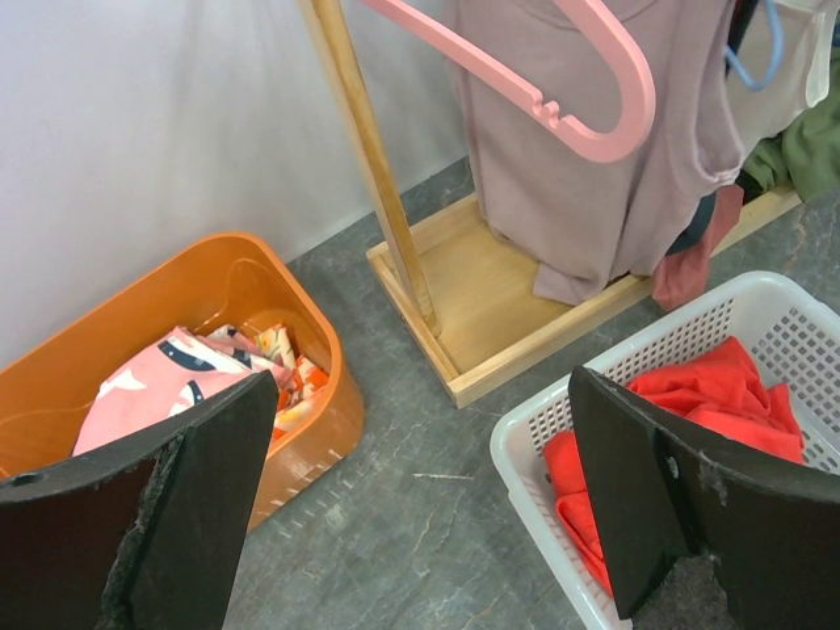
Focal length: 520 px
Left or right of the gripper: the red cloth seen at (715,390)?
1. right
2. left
1
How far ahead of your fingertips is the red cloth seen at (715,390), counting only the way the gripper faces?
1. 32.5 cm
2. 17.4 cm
2
